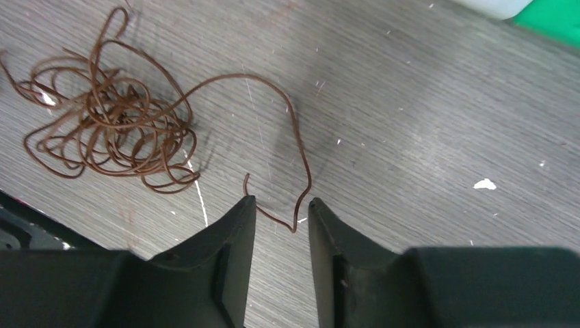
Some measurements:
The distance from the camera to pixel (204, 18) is 0.16 m.
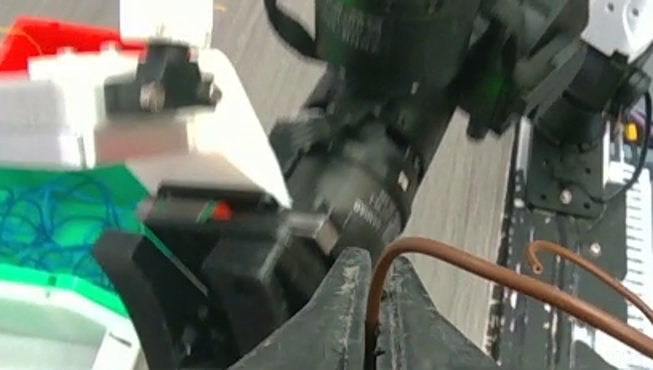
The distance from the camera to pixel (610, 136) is 0.66 m.
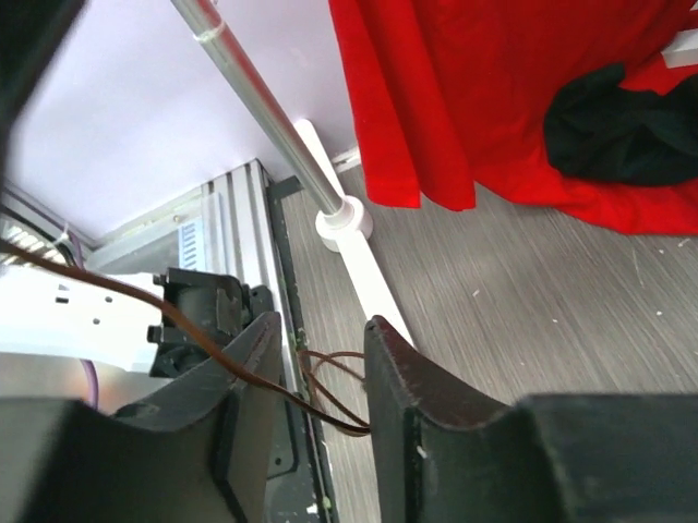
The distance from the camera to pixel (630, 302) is 0.38 m.
